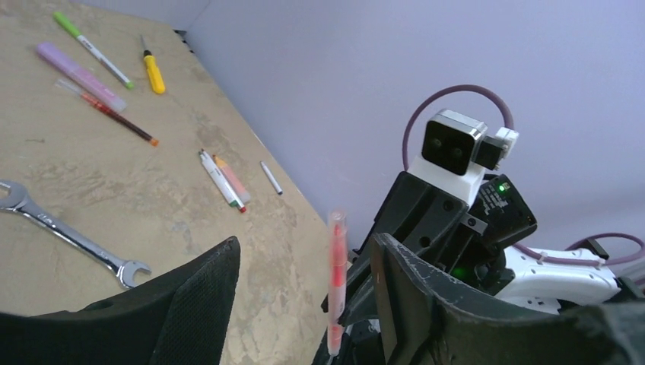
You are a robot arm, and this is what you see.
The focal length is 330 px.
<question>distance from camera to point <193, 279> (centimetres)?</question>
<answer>9.3 cm, roughly.</answer>
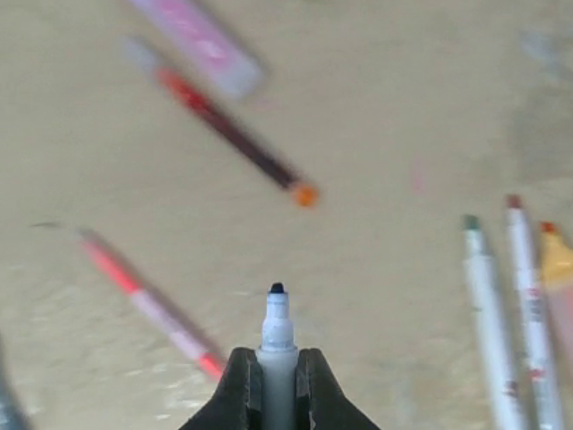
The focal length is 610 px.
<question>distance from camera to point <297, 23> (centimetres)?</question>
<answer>33.3 cm, roughly.</answer>
